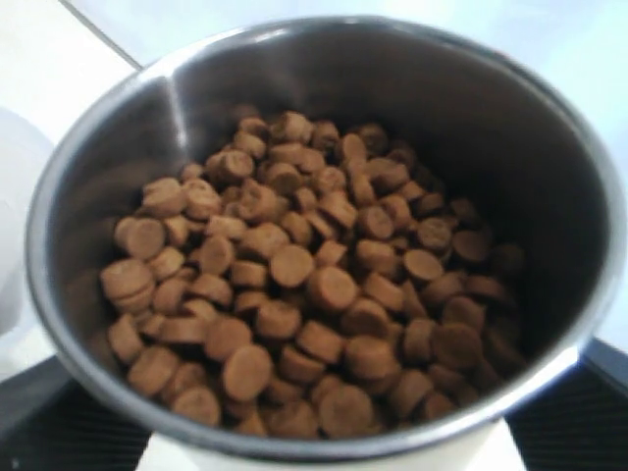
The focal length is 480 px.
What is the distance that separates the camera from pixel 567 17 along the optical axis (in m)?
0.297

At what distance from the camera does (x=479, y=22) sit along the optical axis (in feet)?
1.027

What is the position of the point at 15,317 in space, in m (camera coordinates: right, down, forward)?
(-0.082, 0.028, 0.135)

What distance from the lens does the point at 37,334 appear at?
27.2cm

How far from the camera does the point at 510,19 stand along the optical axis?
0.307 m

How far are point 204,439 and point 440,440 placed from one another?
2.7cm

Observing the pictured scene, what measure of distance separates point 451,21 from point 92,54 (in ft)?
0.954

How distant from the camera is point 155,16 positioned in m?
0.383

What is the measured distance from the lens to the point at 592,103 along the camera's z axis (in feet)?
1.064

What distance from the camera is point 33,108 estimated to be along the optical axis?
0.354m

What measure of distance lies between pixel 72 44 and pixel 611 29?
0.396 metres

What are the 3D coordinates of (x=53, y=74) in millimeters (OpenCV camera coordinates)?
(-200, -109, 377)

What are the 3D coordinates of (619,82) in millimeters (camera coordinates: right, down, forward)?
(195, -85, 311)

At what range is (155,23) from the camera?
386 millimetres

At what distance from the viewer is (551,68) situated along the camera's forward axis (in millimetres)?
318

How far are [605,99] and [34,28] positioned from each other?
42.5cm
